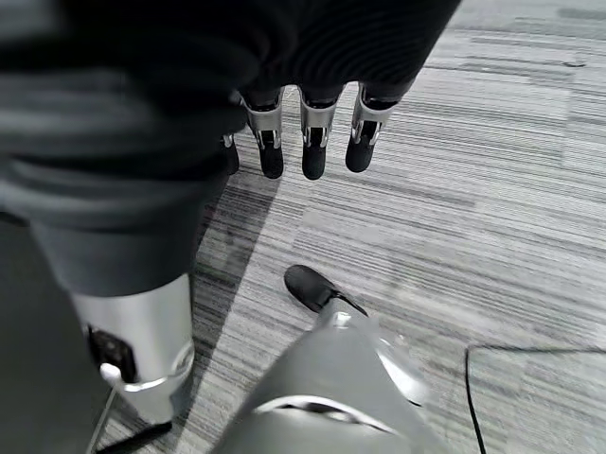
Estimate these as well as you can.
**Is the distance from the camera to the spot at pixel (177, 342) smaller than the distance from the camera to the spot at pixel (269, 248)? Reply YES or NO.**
YES

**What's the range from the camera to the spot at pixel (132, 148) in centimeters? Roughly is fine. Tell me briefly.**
About 5 cm from the camera.

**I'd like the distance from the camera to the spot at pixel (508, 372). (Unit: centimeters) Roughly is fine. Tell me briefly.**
The depth is 50 cm.

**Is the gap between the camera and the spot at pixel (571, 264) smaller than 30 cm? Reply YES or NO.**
NO

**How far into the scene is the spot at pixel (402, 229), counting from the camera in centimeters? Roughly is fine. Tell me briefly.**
I'd estimate 60 cm.

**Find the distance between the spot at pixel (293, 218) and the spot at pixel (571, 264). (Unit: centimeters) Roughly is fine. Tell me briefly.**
Estimated: 51 cm.

